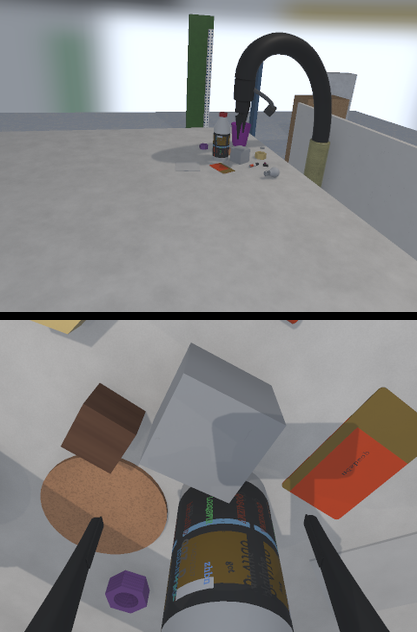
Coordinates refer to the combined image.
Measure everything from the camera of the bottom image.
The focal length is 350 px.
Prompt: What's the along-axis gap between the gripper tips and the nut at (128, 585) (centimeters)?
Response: 8.5 centimeters.

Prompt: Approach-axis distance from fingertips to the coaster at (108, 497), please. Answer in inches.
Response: 3.8 inches.

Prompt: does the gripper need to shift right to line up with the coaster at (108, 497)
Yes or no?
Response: No.

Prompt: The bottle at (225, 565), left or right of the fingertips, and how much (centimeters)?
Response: Right 1.1 centimeters.

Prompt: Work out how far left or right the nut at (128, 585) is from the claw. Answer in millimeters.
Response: Left 58 millimeters.

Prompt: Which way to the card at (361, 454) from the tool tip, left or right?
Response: Right.

